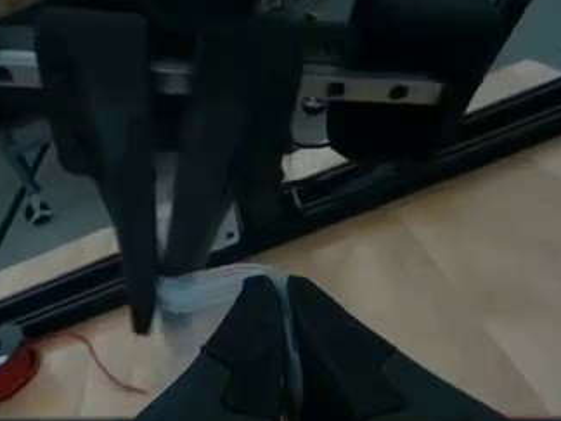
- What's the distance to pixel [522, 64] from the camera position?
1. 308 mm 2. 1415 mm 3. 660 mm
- 3
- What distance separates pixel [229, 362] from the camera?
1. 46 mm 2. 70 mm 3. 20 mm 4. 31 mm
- 2
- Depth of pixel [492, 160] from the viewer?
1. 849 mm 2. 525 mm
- 2
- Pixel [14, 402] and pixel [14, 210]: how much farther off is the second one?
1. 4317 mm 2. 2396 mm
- 2
